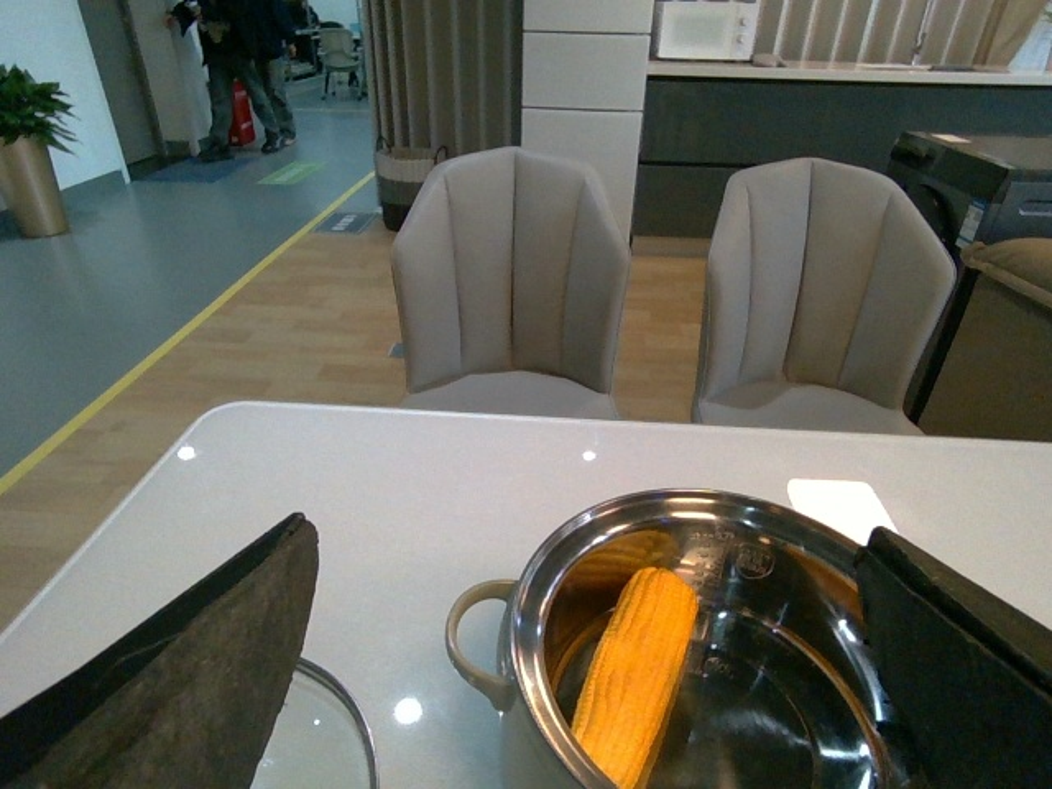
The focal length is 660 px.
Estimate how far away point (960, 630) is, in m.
0.079
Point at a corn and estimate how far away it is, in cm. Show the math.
Pixel: (641, 656)
Edges: (593, 662), (676, 690)
Apparent span = √((676 − 593)² + (690 − 662)²) = 88 px
Real span ≈ 5.0 cm
Distance from the camera = focal length × real span ÷ apparent span = 660 × 5.0 ÷ 88 = 37.5 cm
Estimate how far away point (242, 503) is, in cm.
66.0
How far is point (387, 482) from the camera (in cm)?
69.3
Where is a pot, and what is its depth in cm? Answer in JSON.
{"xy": [779, 705], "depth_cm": 41.4}
